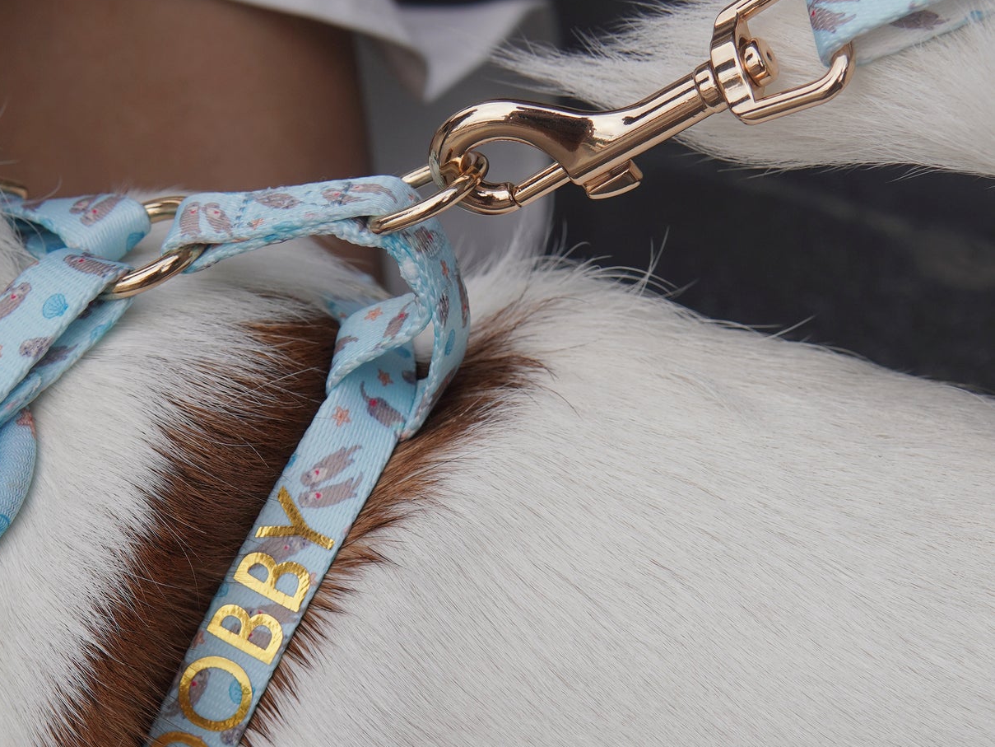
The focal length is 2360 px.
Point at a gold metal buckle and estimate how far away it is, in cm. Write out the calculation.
Position in the image: (624, 128)
Edges: (374, 221), (852, 49)
Apparent size = √((852 − 374)² + (221 − 49)²) = 508 px
True size ≈ 8.0 cm
Distance = focal length × true size / apparent size = 2360 × 8.0 / 508 = 37.2 cm
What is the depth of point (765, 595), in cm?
35.3
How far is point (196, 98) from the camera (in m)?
0.505
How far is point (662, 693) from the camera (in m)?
0.354
